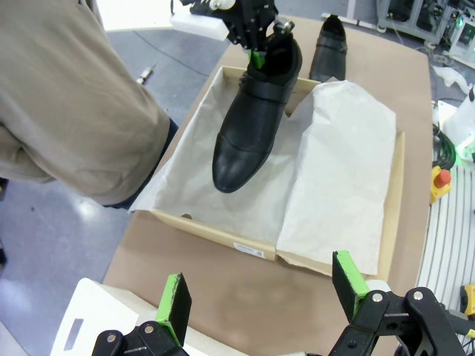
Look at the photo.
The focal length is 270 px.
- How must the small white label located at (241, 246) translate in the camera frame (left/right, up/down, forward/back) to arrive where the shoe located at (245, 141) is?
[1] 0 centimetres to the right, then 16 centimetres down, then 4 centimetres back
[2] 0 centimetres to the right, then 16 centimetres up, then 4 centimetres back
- [2] 0 centimetres to the right, then 16 centimetres up, then 4 centimetres back
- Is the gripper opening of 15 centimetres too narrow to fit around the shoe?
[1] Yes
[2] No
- [2] No
